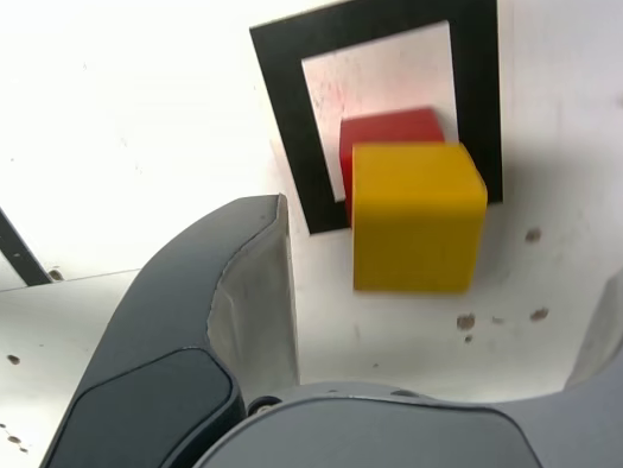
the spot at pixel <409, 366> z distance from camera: 30.1 centimeters
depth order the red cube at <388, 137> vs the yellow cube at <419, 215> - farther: the red cube
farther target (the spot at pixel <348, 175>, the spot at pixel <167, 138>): the spot at pixel <167, 138>
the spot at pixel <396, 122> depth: 19.9 centimeters
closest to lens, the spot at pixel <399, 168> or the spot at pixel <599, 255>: the spot at pixel <399, 168>
